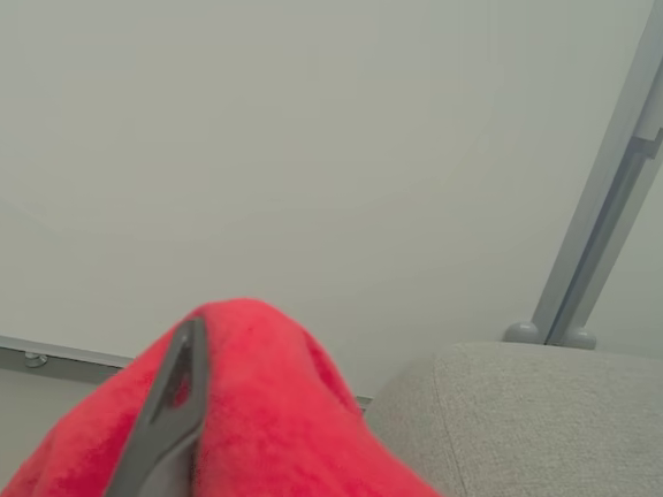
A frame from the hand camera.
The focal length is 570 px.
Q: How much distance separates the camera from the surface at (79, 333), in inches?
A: 31.1 in
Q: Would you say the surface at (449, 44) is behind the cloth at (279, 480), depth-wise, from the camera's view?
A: yes
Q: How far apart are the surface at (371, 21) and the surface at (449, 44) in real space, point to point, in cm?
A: 8.8 cm
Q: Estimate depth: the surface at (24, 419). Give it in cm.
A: 75.2 cm
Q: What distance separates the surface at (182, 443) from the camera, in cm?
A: 6.8 cm
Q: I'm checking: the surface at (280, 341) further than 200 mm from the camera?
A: no
